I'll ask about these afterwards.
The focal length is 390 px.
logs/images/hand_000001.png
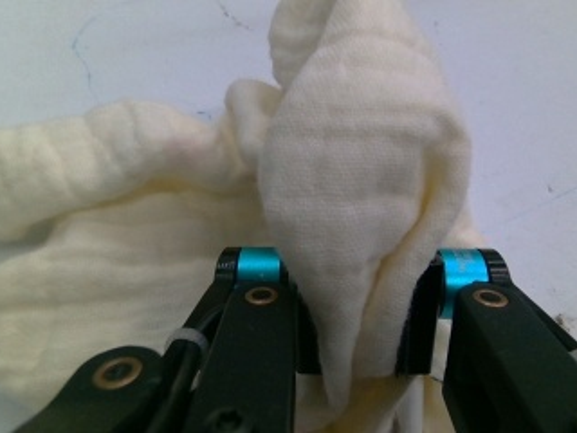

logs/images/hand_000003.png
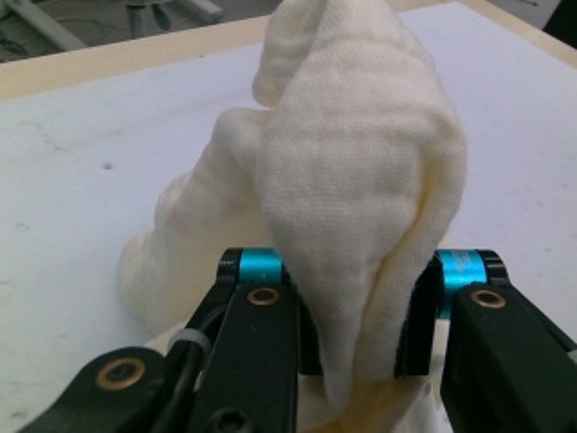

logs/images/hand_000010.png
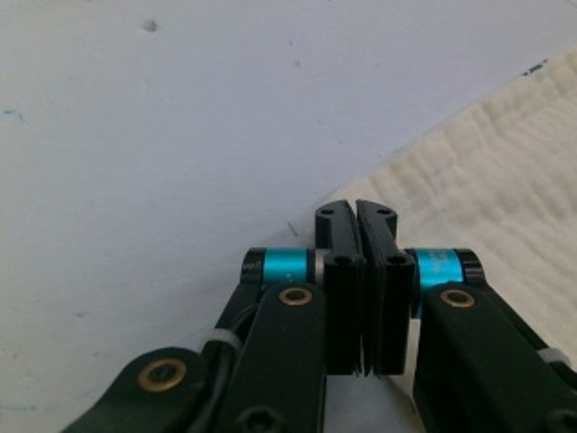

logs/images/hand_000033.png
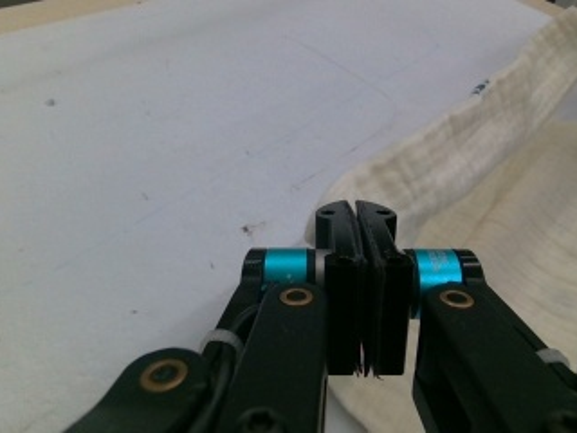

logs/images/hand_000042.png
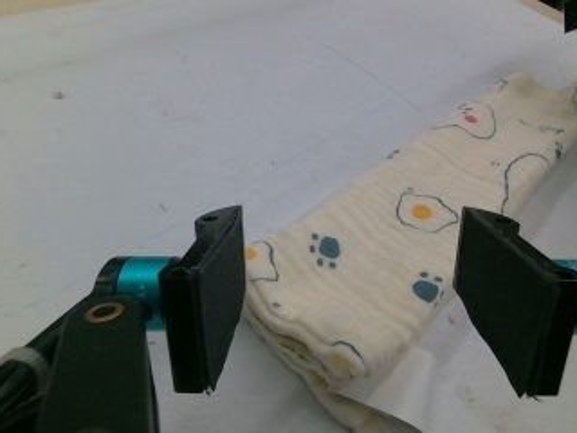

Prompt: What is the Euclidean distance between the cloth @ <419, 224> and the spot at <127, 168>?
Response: I'd say 149 millimetres.

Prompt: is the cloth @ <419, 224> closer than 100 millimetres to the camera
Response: Nope

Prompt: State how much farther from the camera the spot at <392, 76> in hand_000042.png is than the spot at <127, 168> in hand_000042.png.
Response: That's about 101 millimetres.

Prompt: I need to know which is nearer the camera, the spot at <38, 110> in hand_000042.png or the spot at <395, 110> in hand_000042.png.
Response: Closer: the spot at <38, 110> in hand_000042.png

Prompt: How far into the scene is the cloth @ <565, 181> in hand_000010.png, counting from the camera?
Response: The camera is 132 millimetres from the cloth @ <565, 181> in hand_000010.png.

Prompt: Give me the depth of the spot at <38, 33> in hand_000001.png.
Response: 181 millimetres or so.

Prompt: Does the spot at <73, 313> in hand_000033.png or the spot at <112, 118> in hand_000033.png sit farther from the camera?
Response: I think the spot at <112, 118> in hand_000033.png.

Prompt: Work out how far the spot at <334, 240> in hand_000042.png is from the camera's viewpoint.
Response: 173 millimetres, roughly.

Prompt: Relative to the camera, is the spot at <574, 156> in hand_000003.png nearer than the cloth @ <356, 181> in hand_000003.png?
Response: Nope

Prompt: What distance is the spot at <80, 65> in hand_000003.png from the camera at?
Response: About 322 millimetres.

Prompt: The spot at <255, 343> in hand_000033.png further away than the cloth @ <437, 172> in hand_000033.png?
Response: Nope

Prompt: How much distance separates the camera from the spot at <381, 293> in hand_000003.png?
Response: Its depth is about 78 millimetres.

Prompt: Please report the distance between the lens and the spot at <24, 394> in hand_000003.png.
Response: Its depth is about 171 millimetres.

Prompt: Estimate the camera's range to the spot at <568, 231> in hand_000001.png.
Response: That's 148 millimetres.

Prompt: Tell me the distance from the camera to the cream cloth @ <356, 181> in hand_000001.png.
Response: 69 millimetres from the camera.

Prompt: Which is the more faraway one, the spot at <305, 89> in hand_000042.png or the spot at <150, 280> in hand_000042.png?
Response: The spot at <305, 89> in hand_000042.png.

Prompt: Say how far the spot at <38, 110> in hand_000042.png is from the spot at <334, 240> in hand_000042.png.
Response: Approximately 177 millimetres.

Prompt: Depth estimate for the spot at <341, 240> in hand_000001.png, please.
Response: That's 71 millimetres.

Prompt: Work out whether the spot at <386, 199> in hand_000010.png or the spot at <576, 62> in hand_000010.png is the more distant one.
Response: The spot at <576, 62> in hand_000010.png is the farther one.

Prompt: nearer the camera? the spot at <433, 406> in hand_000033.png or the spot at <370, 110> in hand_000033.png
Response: The spot at <433, 406> in hand_000033.png is closest.

